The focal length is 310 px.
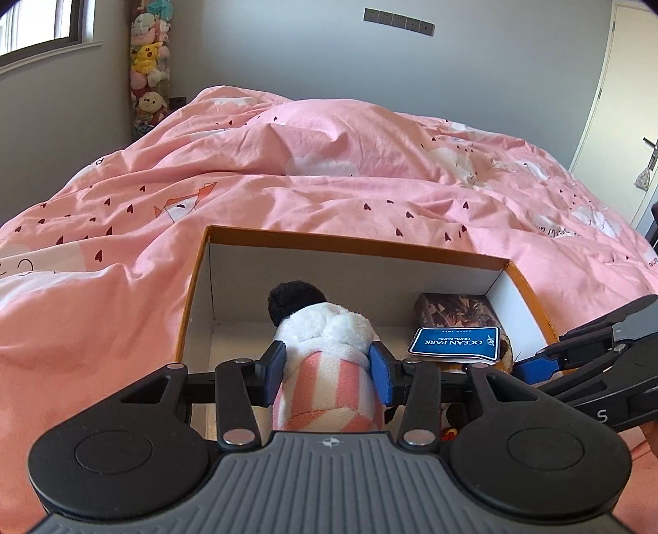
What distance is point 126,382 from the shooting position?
217 mm

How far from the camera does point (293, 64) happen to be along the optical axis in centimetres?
152.3

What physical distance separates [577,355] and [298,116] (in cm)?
62.2

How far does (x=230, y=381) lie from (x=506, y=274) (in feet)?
0.969

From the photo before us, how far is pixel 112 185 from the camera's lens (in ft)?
1.262

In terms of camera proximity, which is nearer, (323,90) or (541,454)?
(541,454)

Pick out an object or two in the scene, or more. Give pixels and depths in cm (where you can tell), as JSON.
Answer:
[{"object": "white door", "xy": [629, 102]}, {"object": "rumpled pink duvet", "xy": [329, 164], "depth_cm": 55.7}, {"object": "open orange-rimmed box", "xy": [362, 246], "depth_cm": 24.5}, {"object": "white plush toy", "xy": [325, 341], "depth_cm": 14.0}, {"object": "dark illustrated card box", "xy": [454, 310], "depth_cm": 29.0}]

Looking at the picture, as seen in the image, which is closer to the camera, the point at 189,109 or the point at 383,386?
the point at 383,386

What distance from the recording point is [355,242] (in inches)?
9.50

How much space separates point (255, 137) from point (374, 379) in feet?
1.723

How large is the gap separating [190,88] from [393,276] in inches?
79.13

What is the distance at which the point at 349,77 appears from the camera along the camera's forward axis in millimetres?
1588

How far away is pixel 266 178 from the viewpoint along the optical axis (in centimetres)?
49.2

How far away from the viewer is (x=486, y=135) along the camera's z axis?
994mm

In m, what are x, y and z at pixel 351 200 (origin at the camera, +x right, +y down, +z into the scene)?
(0.030, -0.105, 0.421)

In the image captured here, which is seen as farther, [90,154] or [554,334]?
[90,154]

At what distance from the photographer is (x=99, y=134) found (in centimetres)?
121.3

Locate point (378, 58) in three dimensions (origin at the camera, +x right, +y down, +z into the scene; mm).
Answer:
(292, -1306, 1496)
